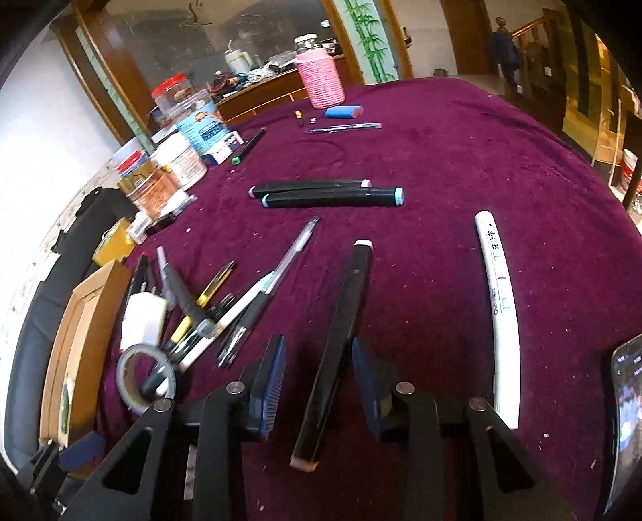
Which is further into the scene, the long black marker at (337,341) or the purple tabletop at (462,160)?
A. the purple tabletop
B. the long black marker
A

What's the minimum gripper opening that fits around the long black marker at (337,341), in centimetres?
1.3 cm

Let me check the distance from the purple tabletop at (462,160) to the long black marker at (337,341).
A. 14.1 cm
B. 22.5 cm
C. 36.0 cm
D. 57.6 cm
B

